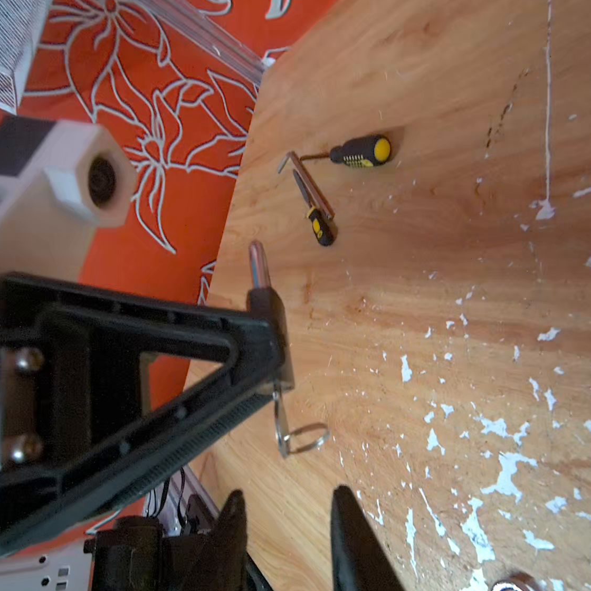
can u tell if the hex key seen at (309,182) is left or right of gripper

right

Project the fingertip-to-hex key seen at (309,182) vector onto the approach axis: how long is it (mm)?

432 mm

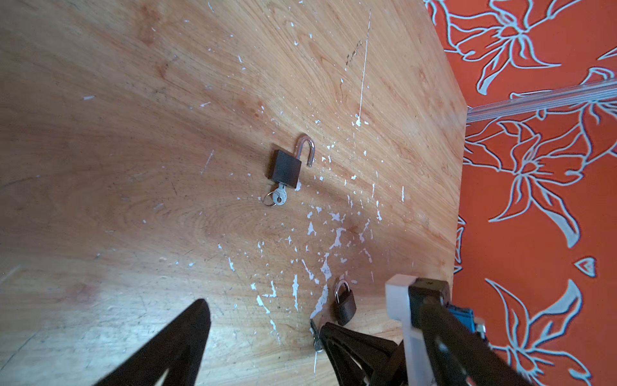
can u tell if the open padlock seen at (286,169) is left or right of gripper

left

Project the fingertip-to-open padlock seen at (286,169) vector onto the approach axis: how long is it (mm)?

140 mm

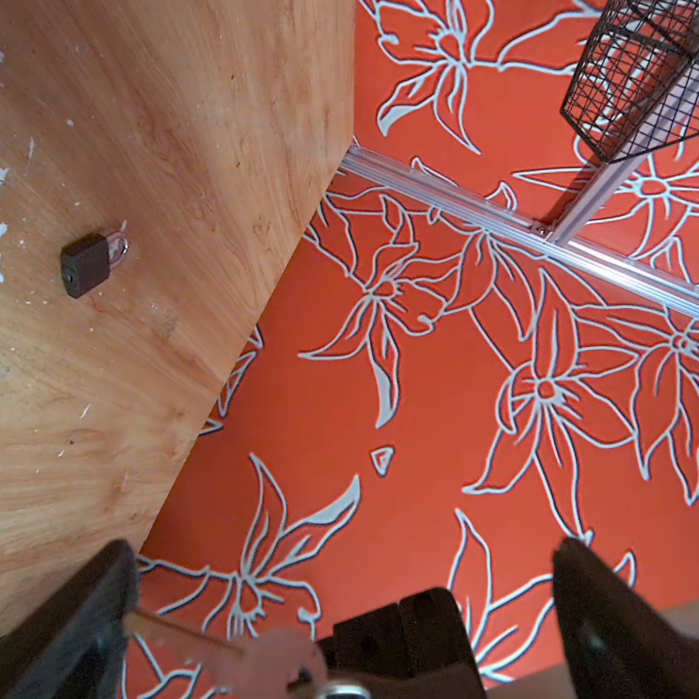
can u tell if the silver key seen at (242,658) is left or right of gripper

left

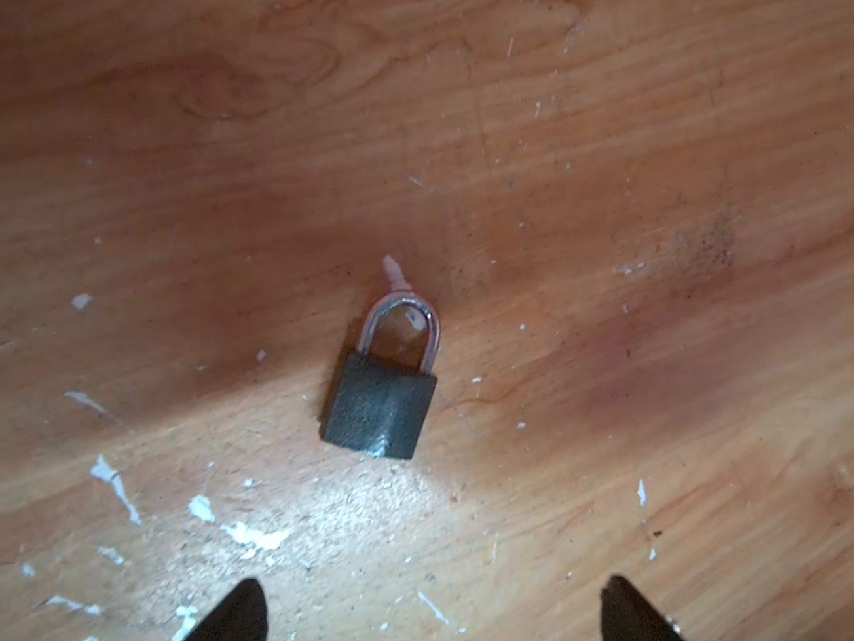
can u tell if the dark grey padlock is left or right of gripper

left

